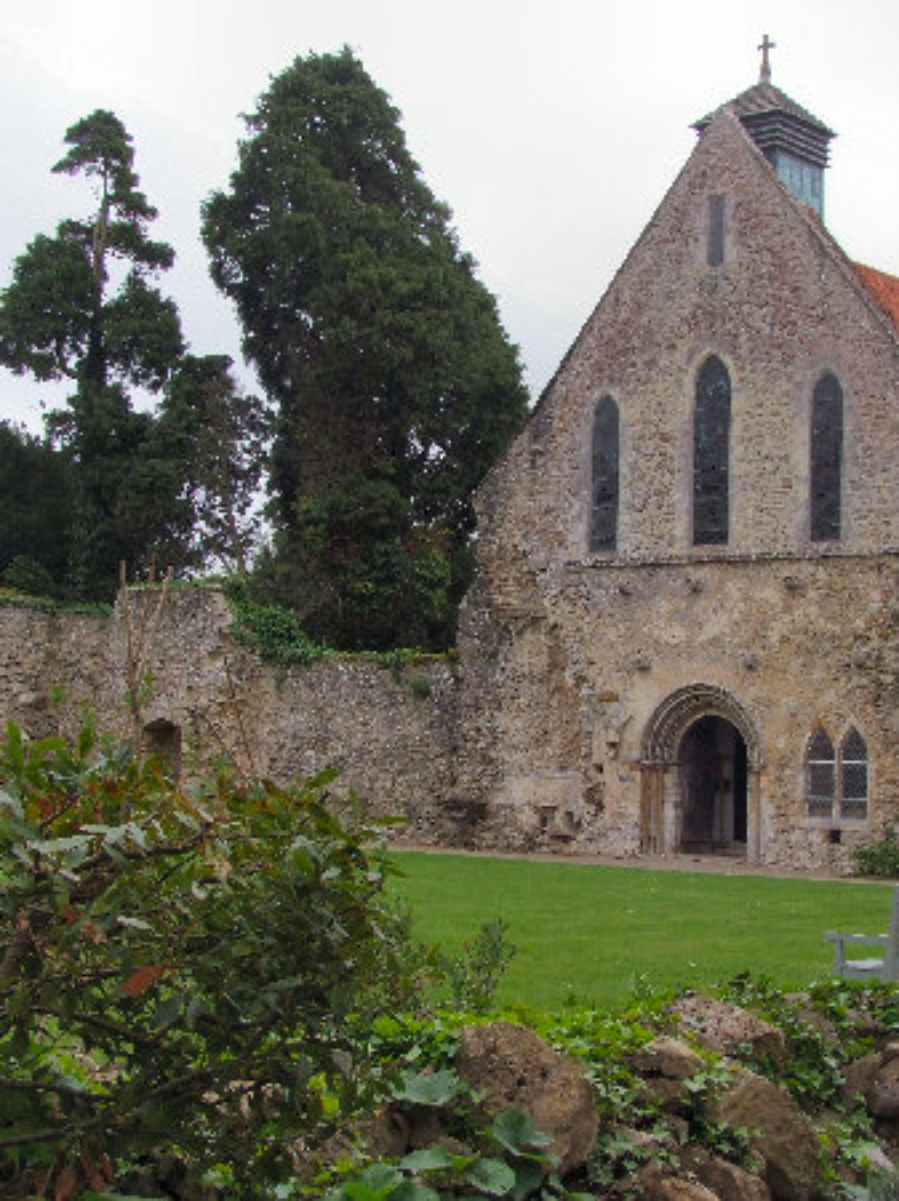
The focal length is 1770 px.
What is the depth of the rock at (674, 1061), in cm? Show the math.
Edge pixels: (635, 1053), (705, 1065)
True size ≈ 32.9 cm
Size in pixels = √((705 − 635)² + (1065 − 1053)²) = 71 px
Distance = focal length × true size / size in pixels = 1770 × 32.9 / 71 = 820.2 cm
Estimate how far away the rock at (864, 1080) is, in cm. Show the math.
Edge pixels: (864, 1055), (864, 1102)
True size ≈ 25.3 cm
Size in pixels = 1102 − 1055 = 47 px
Distance = focal length × true size / size in pixels = 1770 × 25.3 / 47 = 952.8 cm
